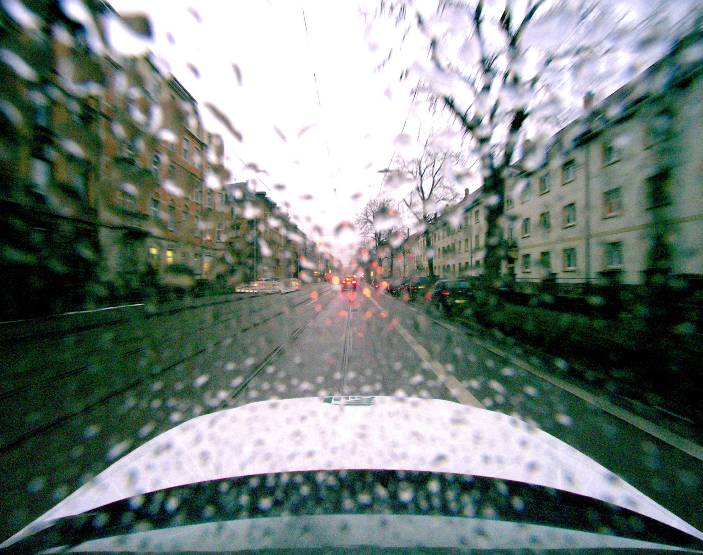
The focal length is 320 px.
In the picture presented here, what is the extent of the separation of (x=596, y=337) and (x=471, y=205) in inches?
501

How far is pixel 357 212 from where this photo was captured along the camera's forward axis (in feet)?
170

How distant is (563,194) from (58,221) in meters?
32.4

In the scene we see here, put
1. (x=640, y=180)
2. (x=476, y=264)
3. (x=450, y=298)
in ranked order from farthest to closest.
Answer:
(x=476, y=264), (x=640, y=180), (x=450, y=298)

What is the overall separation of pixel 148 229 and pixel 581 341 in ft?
92.4

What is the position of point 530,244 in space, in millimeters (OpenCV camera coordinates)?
(14967, -2738, 27042)

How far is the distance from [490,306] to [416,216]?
11.7 meters

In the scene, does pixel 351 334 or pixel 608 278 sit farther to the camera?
pixel 608 278

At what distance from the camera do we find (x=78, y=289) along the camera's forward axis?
14.7m

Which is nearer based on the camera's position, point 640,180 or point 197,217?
point 640,180

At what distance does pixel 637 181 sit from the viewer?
1703cm

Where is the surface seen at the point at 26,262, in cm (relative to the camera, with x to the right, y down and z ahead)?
(-1108, -52, 1074)

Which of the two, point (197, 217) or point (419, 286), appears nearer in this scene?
point (419, 286)

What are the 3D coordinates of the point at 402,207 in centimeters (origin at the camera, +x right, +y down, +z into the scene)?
(380, -513, 2377)

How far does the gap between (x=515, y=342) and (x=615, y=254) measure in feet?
52.7

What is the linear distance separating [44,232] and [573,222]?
32890mm

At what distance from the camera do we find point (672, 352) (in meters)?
4.29

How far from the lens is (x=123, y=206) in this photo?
77.9 feet

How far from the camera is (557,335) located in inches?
252

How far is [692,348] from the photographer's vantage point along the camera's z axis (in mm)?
4249

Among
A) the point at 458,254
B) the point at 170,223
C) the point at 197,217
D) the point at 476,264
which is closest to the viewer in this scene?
the point at 170,223

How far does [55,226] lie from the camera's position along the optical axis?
18.1m

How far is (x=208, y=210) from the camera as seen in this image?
37.4 metres
